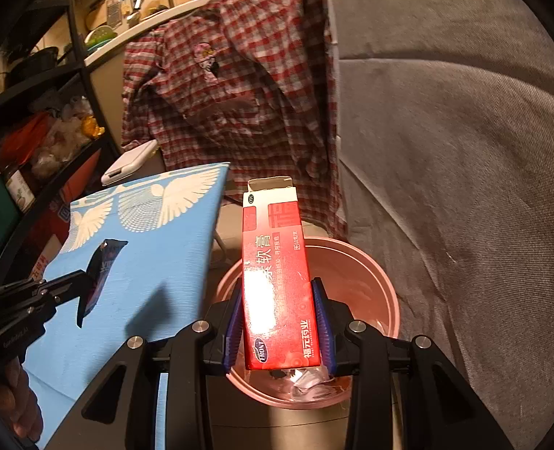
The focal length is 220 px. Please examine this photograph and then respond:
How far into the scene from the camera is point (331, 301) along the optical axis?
95mm

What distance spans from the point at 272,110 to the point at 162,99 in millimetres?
460

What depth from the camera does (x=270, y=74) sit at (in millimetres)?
387

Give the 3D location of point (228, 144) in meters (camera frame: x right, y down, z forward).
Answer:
(-0.164, -0.276, 0.719)

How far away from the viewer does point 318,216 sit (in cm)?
71.4

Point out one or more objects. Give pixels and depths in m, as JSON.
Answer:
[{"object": "pink bin", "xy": [387, 302], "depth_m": 0.257}, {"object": "pale floor", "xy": [227, 225], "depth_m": 0.820}, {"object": "grey upholstered sofa", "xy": [460, 174], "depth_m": 0.118}]

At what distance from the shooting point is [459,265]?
0.132 meters

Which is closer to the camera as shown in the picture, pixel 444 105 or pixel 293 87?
pixel 444 105

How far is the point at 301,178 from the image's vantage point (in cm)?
65.9

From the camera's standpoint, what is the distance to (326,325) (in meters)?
0.080

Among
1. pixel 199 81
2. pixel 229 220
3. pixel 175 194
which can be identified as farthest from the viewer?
pixel 229 220

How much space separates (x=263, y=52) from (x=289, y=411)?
76.7 cm

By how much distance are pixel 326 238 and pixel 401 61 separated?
0.265 meters

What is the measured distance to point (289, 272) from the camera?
107 mm

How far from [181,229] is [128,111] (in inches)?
25.14

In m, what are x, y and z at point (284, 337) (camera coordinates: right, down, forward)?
(0.003, 0.049, 0.090)

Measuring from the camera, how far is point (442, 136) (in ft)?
0.423

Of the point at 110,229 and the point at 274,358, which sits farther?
the point at 110,229
